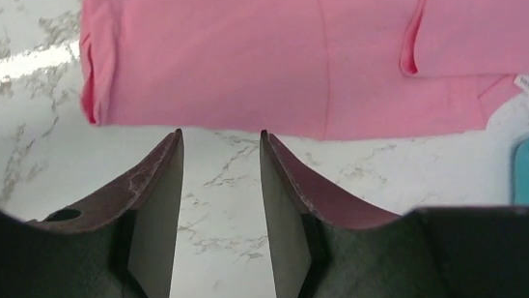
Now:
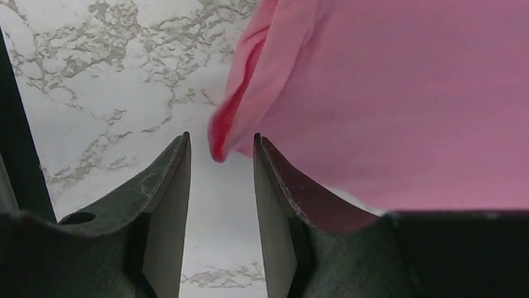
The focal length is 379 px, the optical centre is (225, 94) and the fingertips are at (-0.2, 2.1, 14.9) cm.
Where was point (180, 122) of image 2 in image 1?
[65, 117]
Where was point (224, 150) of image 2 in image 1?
[95, 117]
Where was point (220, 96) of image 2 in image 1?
[81, 86]
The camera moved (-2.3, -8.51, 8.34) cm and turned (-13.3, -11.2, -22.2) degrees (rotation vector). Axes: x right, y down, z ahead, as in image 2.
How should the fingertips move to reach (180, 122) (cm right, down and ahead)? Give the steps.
In image 1: (65, 117)
Lens distortion: small
With the camera's turn undone = (65, 117) rotated by (13.3, 11.2, 22.2) degrees = (162, -15)
Parallax in y = -15 - 122 = -137 px
Pixels from centre = -15 - 94 = -109 px
Depth = (focal length * move down - pixels from centre * move ahead) / parallax = (379 * (-8.51) - (-109) * 8.34) / (-137) = (-3225.29 - (-909.06)) / (-137) = -2316.23 / (-137) = 16.9 cm
Right of the camera = (x - centre x) * depth / focal length = (180 - 225) * 16.9 / 379 = -2.0 cm
Down from the camera = (y - centre y) * depth / focal length = (122 - 94) * 16.9 / 379 = 1.2 cm
From the fingertips = (right, down, depth) - fingertips = (-2.0, 1.2, 16.9) - (-0.2, 2.1, 14.9) = (-1.8, -0.9, 2.0) cm
Between the fingers? no
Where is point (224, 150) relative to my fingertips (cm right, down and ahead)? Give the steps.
In image 1: (95, 117)
Lens distortion: small
With the camera's turn undone = (95, 117) rotated by (13.3, 11.2, 22.2) degrees = (188, -5)
Parallax in y = -5 - 150 = -155 px
Pixels from centre = -5 - 94 = -99 px
Depth = (focal length * move down - pixels from centre * move ahead) / parallax = (379 * (-8.51) - (-99) * 8.34) / (-155) = (-3225.29 - (-825.66)) / (-155) = -2399.63 / (-155) = 15.5 cm
Right of the camera = (x - centre x) * depth / focal length = (224 - 225) * 15.5 / 379 = 0.0 cm
Down from the camera = (y - centre y) * depth / focal length = (150 - 94) * 15.5 / 379 = 2.3 cm
From the fingertips = (right, down, depth) - fingertips = (0.0, 2.3, 15.5) - (-0.2, 2.1, 14.9) = (0.2, 0.2, 0.6) cm
Between the fingers? yes
